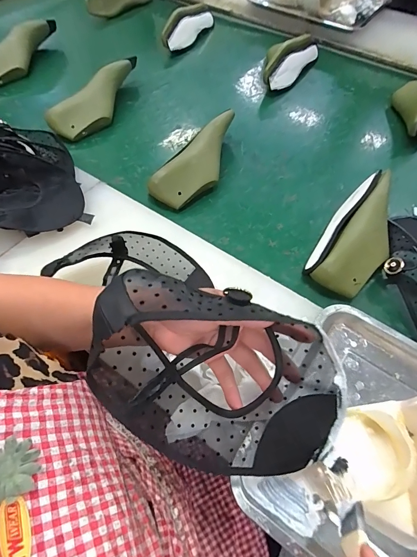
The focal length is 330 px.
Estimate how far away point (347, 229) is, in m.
0.535
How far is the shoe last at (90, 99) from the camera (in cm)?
79.7
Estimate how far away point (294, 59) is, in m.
0.841
